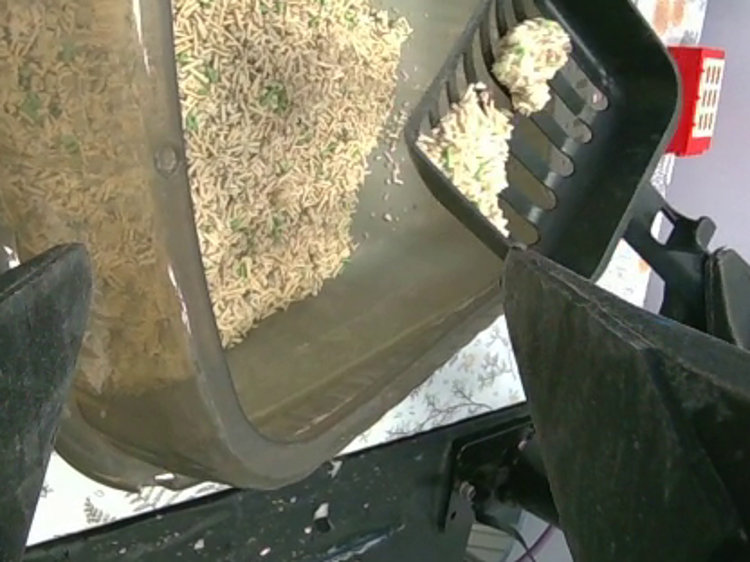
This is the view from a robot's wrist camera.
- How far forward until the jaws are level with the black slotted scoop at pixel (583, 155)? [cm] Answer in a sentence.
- That'd be 9.7 cm.
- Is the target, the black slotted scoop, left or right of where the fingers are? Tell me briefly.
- Right.
